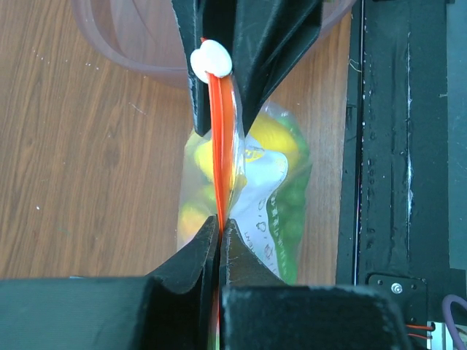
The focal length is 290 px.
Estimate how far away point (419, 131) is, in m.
0.391
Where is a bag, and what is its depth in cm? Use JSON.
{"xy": [271, 173], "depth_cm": 16.4}
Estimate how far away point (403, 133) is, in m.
0.397
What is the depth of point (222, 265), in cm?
8.6
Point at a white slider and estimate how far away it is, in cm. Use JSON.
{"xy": [211, 58], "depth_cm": 11.5}
